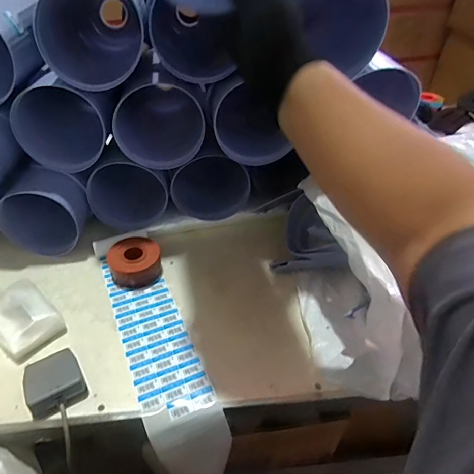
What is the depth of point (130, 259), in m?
0.722
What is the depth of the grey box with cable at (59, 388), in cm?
56.2
